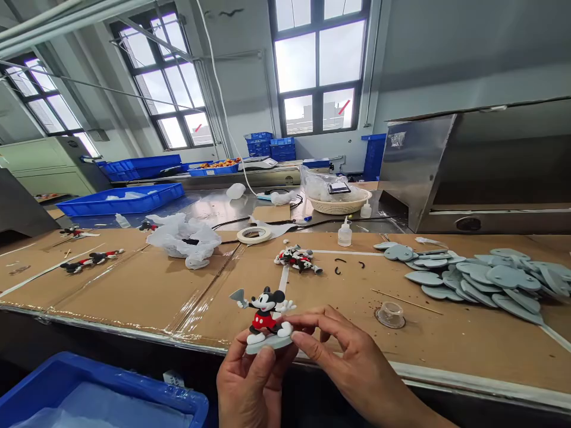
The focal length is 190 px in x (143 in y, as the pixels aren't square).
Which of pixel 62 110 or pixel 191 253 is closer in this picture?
pixel 191 253

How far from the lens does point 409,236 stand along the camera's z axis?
22.84 inches

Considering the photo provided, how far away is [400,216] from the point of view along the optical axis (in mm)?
695

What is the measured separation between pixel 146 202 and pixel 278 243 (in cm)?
85.6

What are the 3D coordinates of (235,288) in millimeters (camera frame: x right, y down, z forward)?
(-113, 222, 406)

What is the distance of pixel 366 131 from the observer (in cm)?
302.2

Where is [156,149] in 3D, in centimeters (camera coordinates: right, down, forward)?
(-262.1, -172.8, 351.3)

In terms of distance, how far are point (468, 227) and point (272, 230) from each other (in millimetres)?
551

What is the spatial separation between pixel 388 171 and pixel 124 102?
4285 millimetres

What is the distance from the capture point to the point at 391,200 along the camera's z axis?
0.759 metres

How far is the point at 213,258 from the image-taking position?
50.7 centimetres

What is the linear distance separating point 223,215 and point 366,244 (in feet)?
1.992

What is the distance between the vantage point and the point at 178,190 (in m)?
1.207

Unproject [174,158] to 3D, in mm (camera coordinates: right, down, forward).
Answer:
(-1162, -771, 1821)

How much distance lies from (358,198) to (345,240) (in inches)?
11.14

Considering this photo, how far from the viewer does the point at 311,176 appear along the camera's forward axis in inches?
31.84

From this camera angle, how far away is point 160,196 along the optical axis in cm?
105.9

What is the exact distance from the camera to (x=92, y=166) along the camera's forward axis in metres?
1.479

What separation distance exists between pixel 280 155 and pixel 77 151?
220.1cm
